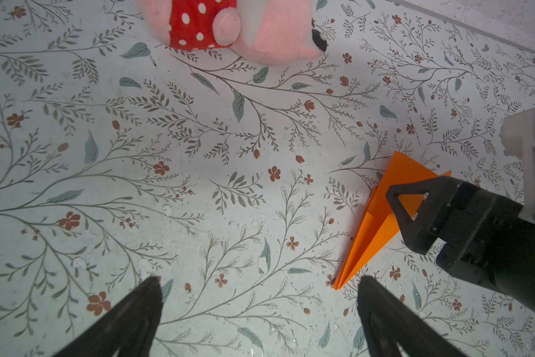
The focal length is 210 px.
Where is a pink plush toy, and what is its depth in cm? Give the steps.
Pixel: (198, 18)
Opposite edges: (150, 25), (310, 25)
Size in the image = 310 - 150 = 160 px
Actual size: about 16.2 cm
Distance = focal length * actual size / size in the image = 210 * 16.2 / 160 = 21.3 cm
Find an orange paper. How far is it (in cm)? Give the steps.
Pixel: (378, 226)
Opposite edges: (336, 289), (417, 162)
Size in the image = sqrt((417 - 336)^2 + (289 - 162)^2) = 151 px
Actual size: about 18.7 cm
Distance = focal length * actual size / size in the image = 210 * 18.7 / 151 = 26.0 cm
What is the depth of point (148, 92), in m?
0.235
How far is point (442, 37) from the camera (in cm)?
38.9
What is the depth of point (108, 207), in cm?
20.4
